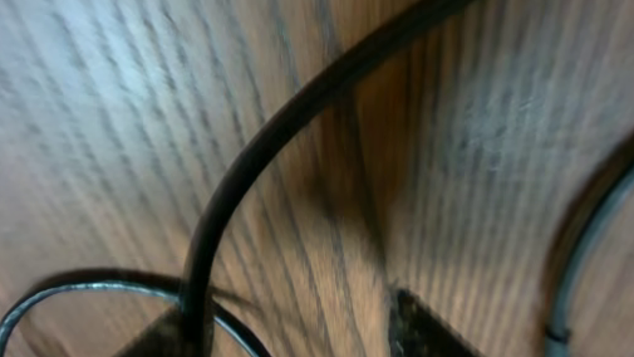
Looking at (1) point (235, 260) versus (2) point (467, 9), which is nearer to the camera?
(2) point (467, 9)

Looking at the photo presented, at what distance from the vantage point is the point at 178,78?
8.1cm

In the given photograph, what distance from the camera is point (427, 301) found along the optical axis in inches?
4.49

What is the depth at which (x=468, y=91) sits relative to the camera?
77 mm

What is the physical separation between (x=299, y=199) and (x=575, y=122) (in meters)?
0.06

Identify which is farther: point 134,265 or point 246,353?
point 246,353

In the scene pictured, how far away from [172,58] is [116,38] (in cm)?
1.2

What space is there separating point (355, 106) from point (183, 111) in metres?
0.04

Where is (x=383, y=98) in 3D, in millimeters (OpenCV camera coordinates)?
(13, -16, 80)

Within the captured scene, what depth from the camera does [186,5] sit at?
0.07 m

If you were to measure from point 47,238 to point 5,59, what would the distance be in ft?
0.18

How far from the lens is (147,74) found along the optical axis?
8.1 centimetres

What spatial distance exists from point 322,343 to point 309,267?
3.6 centimetres

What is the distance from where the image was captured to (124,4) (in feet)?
0.24

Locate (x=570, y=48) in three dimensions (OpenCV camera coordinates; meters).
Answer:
(0.044, -0.023, 0.071)

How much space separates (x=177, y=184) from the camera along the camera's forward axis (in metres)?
0.10

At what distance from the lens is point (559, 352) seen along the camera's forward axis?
11.9cm

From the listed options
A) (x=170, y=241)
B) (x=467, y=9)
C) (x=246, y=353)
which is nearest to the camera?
(x=467, y=9)

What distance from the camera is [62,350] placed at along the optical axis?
0.15 metres

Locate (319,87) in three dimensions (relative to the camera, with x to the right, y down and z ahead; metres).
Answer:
(0.000, -0.018, 0.079)

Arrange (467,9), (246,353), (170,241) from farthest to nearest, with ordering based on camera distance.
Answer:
1. (246,353)
2. (170,241)
3. (467,9)

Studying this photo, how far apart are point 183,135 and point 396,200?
0.05 m
